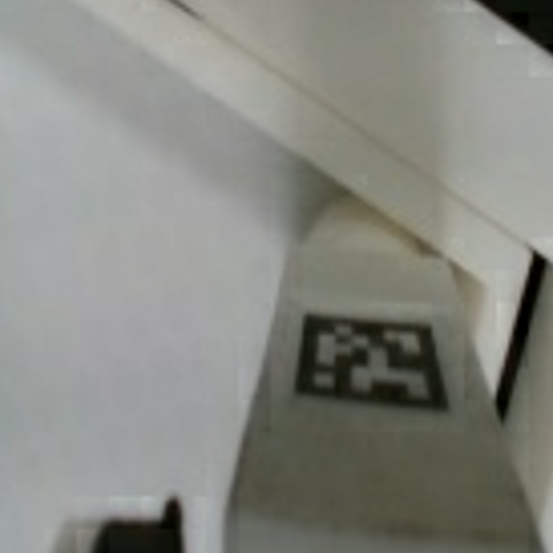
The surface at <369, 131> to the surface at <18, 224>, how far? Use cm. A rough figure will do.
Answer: 9 cm
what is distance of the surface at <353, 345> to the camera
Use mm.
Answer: 93 mm
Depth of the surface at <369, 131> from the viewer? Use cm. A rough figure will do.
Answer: 12 cm
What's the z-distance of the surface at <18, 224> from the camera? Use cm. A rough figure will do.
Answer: 16 cm
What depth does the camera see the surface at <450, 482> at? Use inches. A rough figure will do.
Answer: 3 in
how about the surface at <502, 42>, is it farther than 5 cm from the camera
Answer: yes
